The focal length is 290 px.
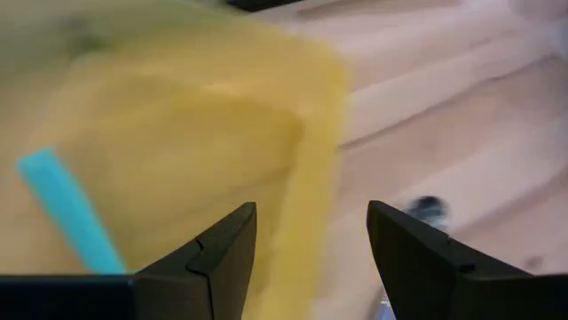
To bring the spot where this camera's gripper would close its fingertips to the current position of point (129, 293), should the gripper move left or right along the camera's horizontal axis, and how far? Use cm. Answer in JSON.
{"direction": "left", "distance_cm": 3.0}

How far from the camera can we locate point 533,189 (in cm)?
22.5

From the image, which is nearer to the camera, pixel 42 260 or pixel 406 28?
pixel 42 260

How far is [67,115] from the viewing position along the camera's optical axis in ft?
0.62

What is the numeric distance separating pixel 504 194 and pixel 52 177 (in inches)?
12.59

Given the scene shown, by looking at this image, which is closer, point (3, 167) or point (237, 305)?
point (237, 305)

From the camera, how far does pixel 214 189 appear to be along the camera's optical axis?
19.3 cm

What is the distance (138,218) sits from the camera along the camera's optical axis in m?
0.18

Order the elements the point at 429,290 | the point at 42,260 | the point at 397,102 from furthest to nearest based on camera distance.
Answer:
1. the point at 397,102
2. the point at 42,260
3. the point at 429,290

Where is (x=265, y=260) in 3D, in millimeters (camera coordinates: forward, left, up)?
(187, 13, -64)

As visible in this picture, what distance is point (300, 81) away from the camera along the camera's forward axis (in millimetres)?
220

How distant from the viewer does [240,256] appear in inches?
3.10

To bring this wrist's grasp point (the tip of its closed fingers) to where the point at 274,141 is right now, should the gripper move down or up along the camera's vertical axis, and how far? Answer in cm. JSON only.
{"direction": "up", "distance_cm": 3.4}

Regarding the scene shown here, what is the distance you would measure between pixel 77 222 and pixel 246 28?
0.18m

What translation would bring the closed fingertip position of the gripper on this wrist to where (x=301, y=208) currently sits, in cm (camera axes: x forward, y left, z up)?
(8.8, 0.0, -1.2)

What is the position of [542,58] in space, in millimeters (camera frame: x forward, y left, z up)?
(257, -232, 95)

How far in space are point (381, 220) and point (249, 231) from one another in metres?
0.04

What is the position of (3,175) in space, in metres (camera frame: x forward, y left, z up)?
(0.178, 0.176, -0.008)

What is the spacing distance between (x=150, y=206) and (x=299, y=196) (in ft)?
0.32

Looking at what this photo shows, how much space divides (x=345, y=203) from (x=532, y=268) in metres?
0.15

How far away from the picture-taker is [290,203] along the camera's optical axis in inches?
7.77

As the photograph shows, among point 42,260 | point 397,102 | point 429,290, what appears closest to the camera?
point 429,290

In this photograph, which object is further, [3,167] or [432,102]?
[432,102]

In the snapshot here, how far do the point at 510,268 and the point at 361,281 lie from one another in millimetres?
143

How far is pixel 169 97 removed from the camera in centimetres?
20.3

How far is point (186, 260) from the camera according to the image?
6.3cm

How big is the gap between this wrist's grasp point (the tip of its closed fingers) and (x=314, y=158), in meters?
0.10
